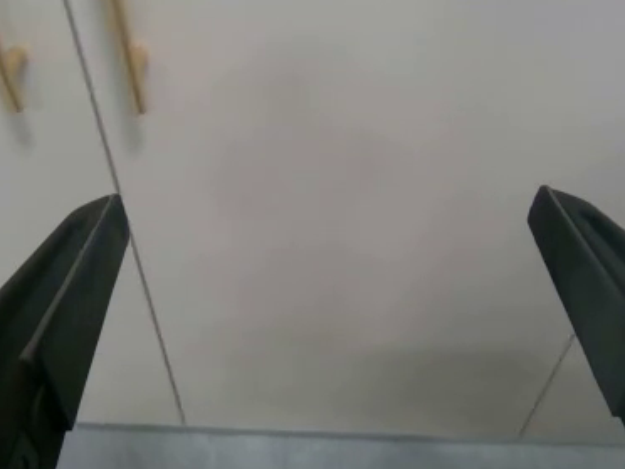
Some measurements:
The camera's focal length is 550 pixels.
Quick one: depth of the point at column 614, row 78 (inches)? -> Its depth is about 13.3 inches.
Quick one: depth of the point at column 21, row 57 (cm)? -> Around 33.7 centimeters.
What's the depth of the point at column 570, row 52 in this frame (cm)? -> About 32.8 centimeters from the camera.
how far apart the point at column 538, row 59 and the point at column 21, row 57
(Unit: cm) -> Roughly 32.0 centimeters in a straight line.
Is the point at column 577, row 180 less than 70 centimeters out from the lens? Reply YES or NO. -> YES
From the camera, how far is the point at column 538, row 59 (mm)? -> 332 millimeters, roughly.
